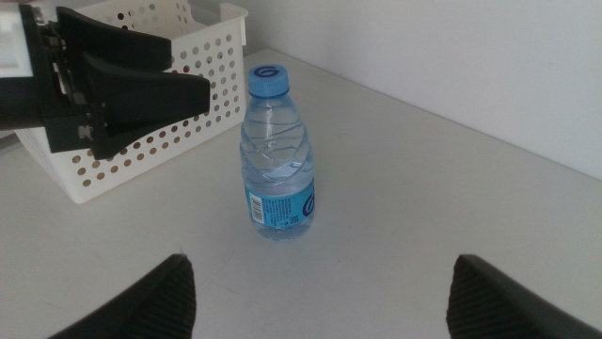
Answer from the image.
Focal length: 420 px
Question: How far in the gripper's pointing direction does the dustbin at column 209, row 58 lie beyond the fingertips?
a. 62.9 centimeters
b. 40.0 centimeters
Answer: b.

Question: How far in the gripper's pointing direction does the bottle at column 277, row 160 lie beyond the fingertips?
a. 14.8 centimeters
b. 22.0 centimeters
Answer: b.

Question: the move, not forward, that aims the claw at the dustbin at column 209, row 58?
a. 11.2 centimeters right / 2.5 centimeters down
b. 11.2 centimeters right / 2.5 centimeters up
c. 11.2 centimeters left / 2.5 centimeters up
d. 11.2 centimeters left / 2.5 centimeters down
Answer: c.

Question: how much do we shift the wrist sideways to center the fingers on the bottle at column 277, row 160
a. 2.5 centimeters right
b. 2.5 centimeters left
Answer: b.

